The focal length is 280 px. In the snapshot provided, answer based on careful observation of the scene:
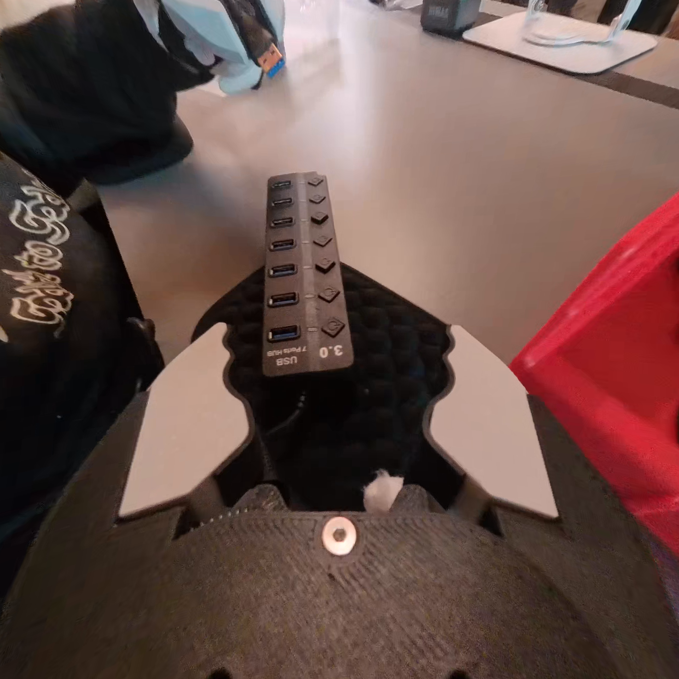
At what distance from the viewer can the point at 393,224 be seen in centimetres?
24.7

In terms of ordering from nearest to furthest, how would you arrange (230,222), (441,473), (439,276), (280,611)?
(280,611), (441,473), (439,276), (230,222)

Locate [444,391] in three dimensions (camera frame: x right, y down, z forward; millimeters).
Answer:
(32, 16, 87)

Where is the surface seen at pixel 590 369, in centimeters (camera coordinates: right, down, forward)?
(14.8, 1.8, 16.8)

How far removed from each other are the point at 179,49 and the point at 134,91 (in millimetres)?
116

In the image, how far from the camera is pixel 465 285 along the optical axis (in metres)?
0.208

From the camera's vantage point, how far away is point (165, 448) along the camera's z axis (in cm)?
6.9

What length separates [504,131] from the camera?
0.309 metres

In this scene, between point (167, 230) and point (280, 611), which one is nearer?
point (280, 611)

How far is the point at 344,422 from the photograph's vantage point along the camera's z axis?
0.477 feet

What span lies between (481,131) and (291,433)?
0.369m

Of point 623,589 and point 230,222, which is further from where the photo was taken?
point 230,222

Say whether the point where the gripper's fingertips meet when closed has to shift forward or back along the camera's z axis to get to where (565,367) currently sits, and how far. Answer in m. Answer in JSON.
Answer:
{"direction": "back", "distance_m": 0.028}

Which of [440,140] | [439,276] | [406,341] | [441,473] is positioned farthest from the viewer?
[440,140]

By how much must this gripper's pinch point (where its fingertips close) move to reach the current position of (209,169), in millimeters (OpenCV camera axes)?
(-143, -178, 168)

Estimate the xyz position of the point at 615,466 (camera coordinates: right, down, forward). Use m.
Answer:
(0.106, 0.049, 0.110)

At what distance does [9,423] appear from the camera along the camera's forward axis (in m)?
0.186

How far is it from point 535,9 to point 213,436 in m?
0.735

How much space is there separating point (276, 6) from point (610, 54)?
0.490m

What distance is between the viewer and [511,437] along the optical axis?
73 mm

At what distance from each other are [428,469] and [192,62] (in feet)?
0.953

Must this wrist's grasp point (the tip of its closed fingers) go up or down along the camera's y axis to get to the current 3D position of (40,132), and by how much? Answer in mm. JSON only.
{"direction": "up", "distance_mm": 196}

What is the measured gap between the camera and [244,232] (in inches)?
10.06

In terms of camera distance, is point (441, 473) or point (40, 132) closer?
point (441, 473)

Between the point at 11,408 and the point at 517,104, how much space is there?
1.814 ft

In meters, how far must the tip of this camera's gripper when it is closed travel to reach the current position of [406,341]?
0.047

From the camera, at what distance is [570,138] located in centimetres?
29.2
